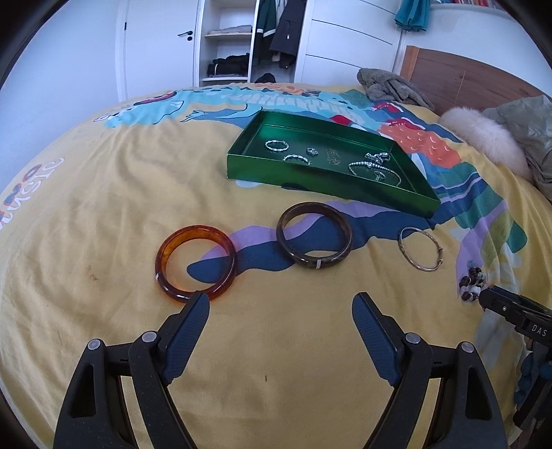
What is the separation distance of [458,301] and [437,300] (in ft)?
0.12

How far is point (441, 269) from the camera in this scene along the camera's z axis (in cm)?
20.3

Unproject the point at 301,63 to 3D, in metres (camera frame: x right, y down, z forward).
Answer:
(0.143, -1.207, 1.130)

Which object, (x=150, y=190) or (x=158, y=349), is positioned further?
(x=150, y=190)

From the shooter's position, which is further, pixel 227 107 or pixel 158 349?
pixel 227 107

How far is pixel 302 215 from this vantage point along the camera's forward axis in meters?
0.22

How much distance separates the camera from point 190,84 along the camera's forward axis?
5.153 feet

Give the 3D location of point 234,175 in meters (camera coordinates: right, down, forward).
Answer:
(-0.058, -0.075, 0.253)

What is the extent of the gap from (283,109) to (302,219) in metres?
0.41

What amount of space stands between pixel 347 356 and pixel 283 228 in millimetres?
132

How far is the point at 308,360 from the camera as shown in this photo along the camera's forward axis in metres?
0.13

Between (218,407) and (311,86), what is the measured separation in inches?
51.44

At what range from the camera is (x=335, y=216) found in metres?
0.22

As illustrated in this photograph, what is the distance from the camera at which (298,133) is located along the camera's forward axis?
38.9 cm

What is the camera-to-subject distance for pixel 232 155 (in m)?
0.23

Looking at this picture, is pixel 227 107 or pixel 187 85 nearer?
pixel 227 107

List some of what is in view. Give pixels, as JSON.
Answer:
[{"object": "gold wire bangle", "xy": [421, 254]}, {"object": "amber bangle", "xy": [196, 263]}, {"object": "dark brown bangle", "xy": [315, 239]}]

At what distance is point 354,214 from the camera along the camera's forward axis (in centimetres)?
23.9
